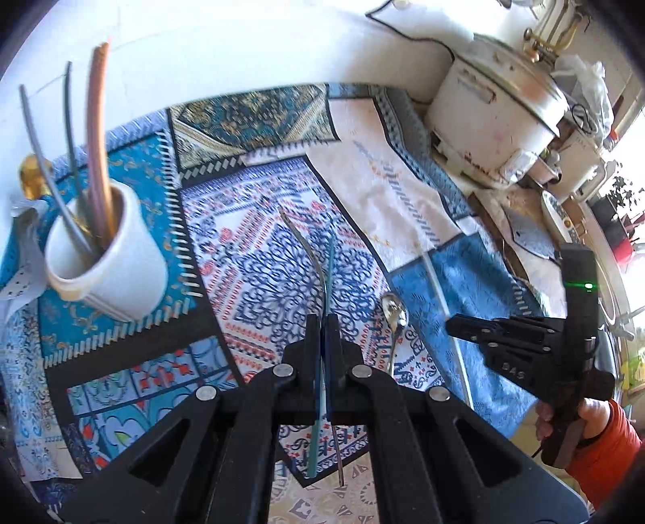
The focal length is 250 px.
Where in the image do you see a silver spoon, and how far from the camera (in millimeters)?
(394,315), 237 millimeters

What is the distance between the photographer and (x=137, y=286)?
0.492ft

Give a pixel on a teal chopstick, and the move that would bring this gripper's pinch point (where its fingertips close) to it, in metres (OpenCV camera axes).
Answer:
[330, 262], offset (0.008, -0.032, 0.118)

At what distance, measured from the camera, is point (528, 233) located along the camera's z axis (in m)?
0.348

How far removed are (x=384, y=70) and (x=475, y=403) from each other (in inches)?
20.65

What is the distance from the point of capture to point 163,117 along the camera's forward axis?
0.234 m

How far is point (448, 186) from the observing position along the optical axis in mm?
377

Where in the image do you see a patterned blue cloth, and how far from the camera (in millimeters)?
[249, 209], 260 millimeters

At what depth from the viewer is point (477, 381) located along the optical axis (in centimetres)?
22.0

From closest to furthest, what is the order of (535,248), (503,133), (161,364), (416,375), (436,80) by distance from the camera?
(161,364)
(416,375)
(503,133)
(535,248)
(436,80)

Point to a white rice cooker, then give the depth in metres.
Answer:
(499,116), 0.274 metres

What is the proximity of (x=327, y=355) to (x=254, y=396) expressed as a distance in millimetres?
34

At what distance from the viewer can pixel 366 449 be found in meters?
0.168

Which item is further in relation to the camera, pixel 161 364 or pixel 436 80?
pixel 436 80

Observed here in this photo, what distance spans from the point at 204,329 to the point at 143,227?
0.328ft

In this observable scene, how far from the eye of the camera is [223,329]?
19.5 centimetres

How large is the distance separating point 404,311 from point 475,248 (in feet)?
0.488

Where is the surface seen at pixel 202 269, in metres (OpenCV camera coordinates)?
(-0.114, 0.009, 0.214)

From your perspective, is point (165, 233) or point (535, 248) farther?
point (535, 248)

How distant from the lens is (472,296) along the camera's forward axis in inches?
10.66

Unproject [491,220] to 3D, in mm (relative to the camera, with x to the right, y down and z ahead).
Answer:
(283, -66, 343)

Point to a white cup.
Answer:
(108, 258)
